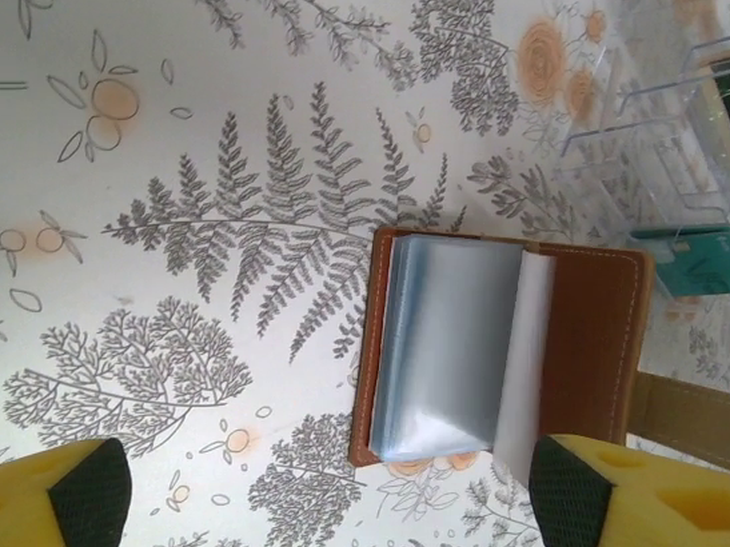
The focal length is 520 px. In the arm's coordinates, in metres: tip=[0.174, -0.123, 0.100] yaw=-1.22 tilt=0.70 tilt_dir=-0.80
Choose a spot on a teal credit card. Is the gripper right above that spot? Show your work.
Teal credit card: pixel (698, 256)
Spot straight below the gripper: (154, 338)
Offset right in the image ≈ 0.340 m
Offset up in the image ≈ -0.007 m, after correcting for the viewing angle (in raw pixels, the point is above the landing spot)
Image right, in the arm's axes = (cos(yaw), sin(yaw)) = (cos(-1.22), sin(-1.22)) = (0.344, -0.939)
Image up, in the arm's axes = (-sin(yaw), cos(yaw)) = (0.939, 0.344)
Move = offset right × image right + offset up × image up = 0.340 × (0.344, -0.939) + (-0.007) × (0.939, 0.344) = (0.110, -0.322) m
New position = tip + move = (0.174, -0.123) + (0.110, -0.322) = (0.284, -0.445) m
Distance to move = √(0.110² + (-0.322)²) = 0.340 m
Lined up (within 0.02 m)? 0.340 ≥ 0.02, so no
